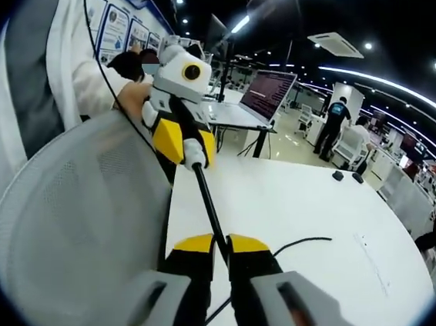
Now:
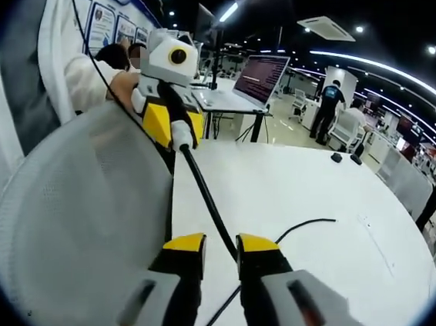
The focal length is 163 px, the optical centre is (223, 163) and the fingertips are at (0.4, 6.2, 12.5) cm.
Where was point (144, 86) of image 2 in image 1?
[156, 100]
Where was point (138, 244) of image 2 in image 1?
[132, 251]
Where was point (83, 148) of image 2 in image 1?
[86, 154]
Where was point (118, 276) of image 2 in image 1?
[110, 280]
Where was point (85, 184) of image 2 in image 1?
[85, 190]
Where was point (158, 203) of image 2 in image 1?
[155, 212]
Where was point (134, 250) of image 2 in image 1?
[128, 257]
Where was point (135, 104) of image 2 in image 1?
[146, 118]
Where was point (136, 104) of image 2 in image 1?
[147, 117]
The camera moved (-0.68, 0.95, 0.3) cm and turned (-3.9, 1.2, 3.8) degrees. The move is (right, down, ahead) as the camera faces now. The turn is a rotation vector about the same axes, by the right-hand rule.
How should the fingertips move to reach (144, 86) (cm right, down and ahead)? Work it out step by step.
Match in image 1: (156, 100)
Lens distortion: too large to triangulate
Estimated depth ≈ 16.2 cm
Right of the camera ≈ -9.4 cm
Down from the camera ≈ -9.1 cm
From the fingertips = (right, down, depth) - fingertips = (-9.4, -9.1, 16.2) - (0.4, 6.2, 12.5) = (-9.8, -15.3, 3.7) cm
Between the fingers? no
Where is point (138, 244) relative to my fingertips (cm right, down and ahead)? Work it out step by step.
Match in image 1: (132, 251)
Lens distortion: too large to triangulate
Estimated depth ≈ 21.3 cm
Right of the camera ≈ -13.7 cm
Down from the camera ≈ 13.1 cm
From the fingertips = (right, down, depth) - fingertips = (-13.7, 13.1, 21.3) - (0.4, 6.2, 12.5) = (-14.1, 6.9, 8.8) cm
Between the fingers? no
